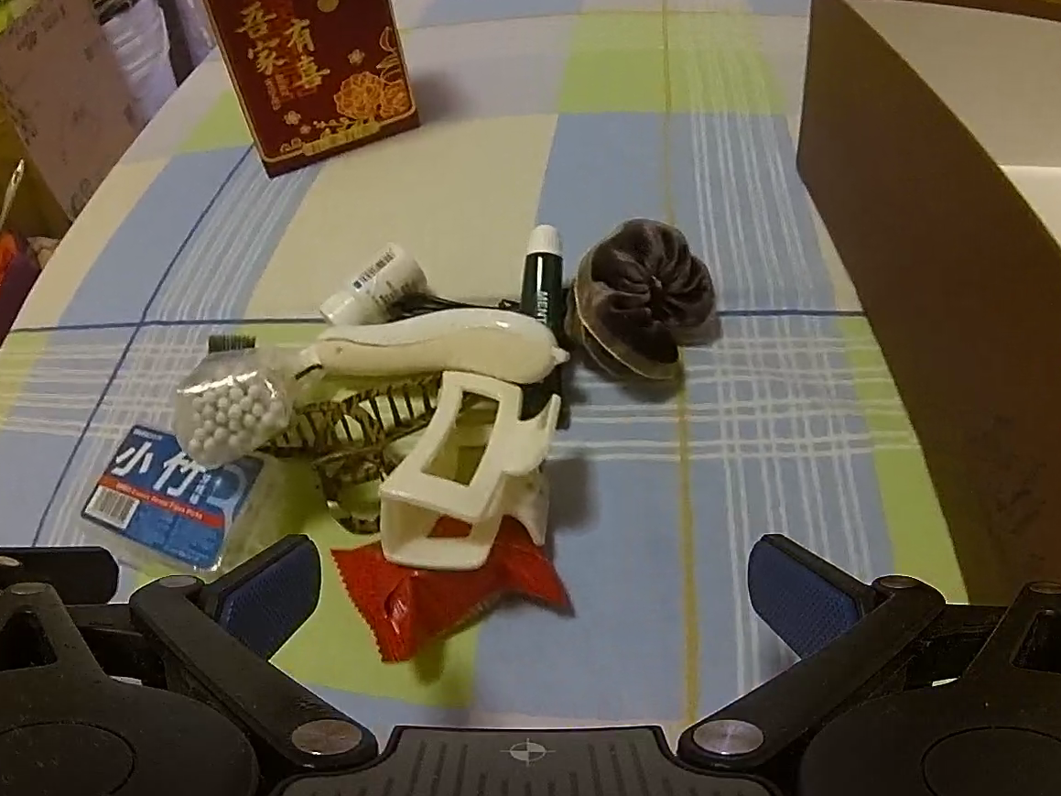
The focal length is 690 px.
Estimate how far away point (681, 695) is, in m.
0.199
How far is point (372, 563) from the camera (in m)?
0.215
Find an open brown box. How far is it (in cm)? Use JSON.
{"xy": [987, 256], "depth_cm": 17.6}
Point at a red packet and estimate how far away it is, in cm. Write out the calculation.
Position in the image: (451, 590)
Opposite edges: (356, 609), (547, 554)
Apparent span = sqrt((547 - 356)^2 + (609 - 554)^2) = 199 px
Actual span: about 6.5 cm
Distance from the camera = focal length * actual span / apparent span = 690 * 6.5 / 199 = 22.5 cm
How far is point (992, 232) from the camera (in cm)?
17.0
